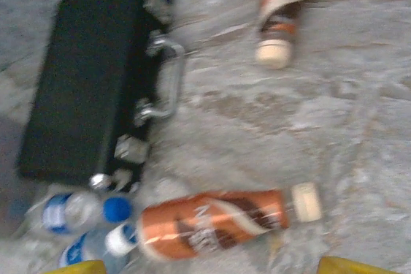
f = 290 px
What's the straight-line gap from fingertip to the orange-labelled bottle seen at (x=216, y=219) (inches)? 5.8 in
